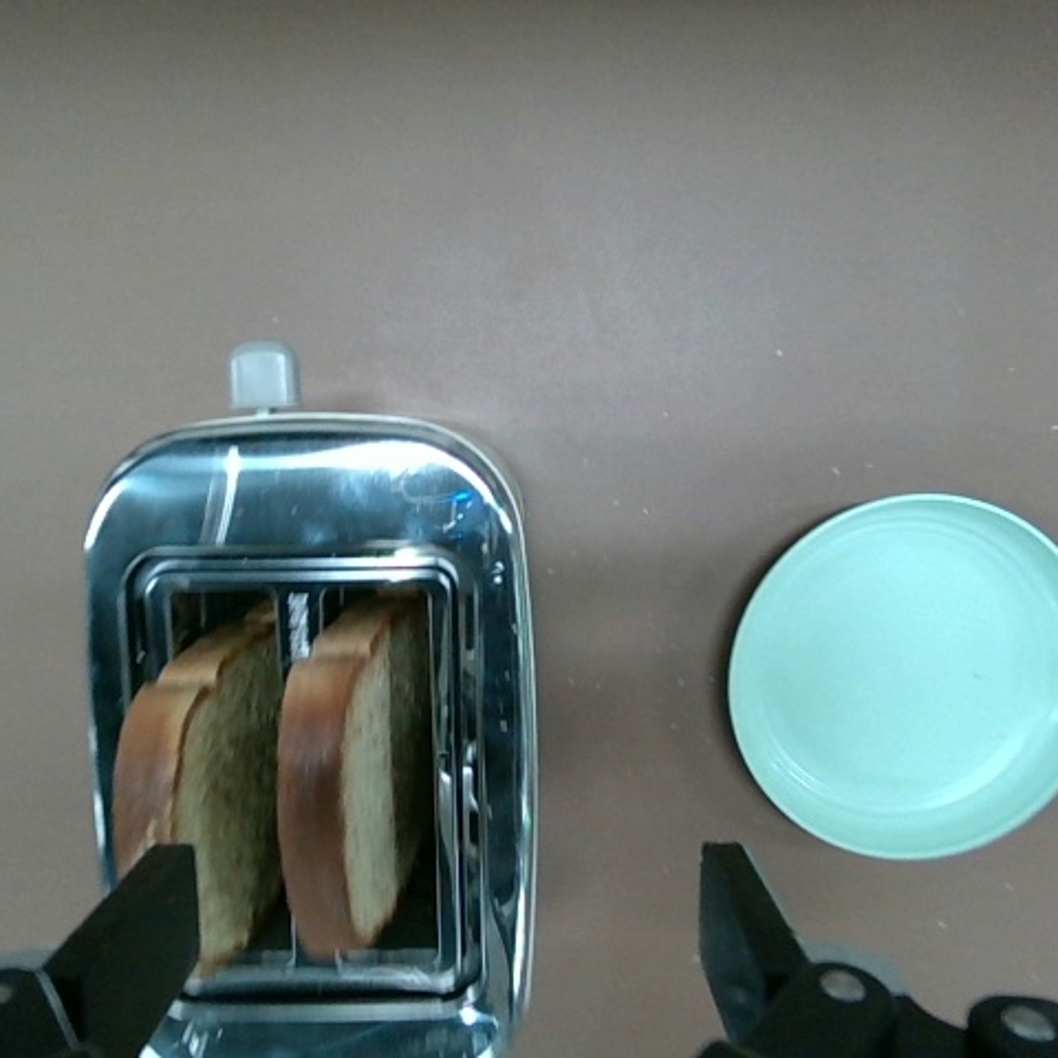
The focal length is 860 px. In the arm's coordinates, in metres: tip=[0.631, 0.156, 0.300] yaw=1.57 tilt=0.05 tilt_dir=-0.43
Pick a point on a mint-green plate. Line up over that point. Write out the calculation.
Mint-green plate: pixel (918, 671)
Going straight down, the gripper lands at: (483, 671)
Gap right in the picture ≈ 0.231 m
Gap up in the picture ≈ -0.059 m
Picture right, in the arm's axes = (cos(yaw), sin(yaw)) = (cos(1.57), sin(1.57)) = (0.001, 1.000)
Picture up, in the arm's axes = (-sin(yaw), cos(yaw)) = (-1.000, 0.001)
Move = gap right · picture right + gap up · picture up = 0.231 · (0.001, 1.000) + (-0.059) · (-1.000, 0.001) = (0.059, 0.231) m
Goal = tip + move = (0.631, 0.156) + (0.059, 0.231) = (0.690, 0.387) m
Distance to move = √(0.059² + 0.231²) = 0.238 m
Lined up before the move (within 0.02 m)? 0.238 ≥ 0.02, so no
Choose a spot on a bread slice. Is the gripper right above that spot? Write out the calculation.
Bread slice: pixel (353, 732)
Going straight down, the gripper lands at: (483, 671)
Gap right in the picture ≈ -0.039 m
Gap up in the picture ≈ -0.010 m
Picture right, in the arm's axes = (cos(yaw), sin(yaw)) = (cos(1.57), sin(1.57)) = (0.001, 1.000)
Picture up, in the arm's axes = (-sin(yaw), cos(yaw)) = (-1.000, 0.001)
Move = gap right · picture right + gap up · picture up = -0.039 · (0.001, 1.000) + (-0.010) · (-1.000, 0.001) = (0.010, -0.039) m
Goal = tip + move = (0.631, 0.156) + (0.010, -0.039) = (0.641, 0.117) m
Distance to move = √(0.010² + (-0.039)²) = 0.040 m
Lined up (within 0.02 m)? 0.040 ≥ 0.02, so no
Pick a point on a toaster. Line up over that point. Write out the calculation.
Toaster: pixel (300, 512)
Going straight down, the gripper lands at: (483, 671)
Gap right in the picture ≈ -0.058 m
Gap up in the picture ≈ 0.055 m
Picture right, in the arm's axes = (cos(yaw), sin(yaw)) = (cos(1.57), sin(1.57)) = (0.001, 1.000)
Picture up, in the arm's axes = (-sin(yaw), cos(yaw)) = (-1.000, 0.001)
Move = gap right · picture right + gap up · picture up = -0.058 · (0.001, 1.000) + 0.055 · (-1.000, 0.001) = (-0.055, -0.058) m
Goal = tip + move = (0.631, 0.156) + (-0.055, -0.058) = (0.576, 0.098) m
Distance to move = √((-0.055)² + (-0.058)²) = 0.080 m
Lined up before the move (within 0.02 m)? 0.080 ≥ 0.02, so no
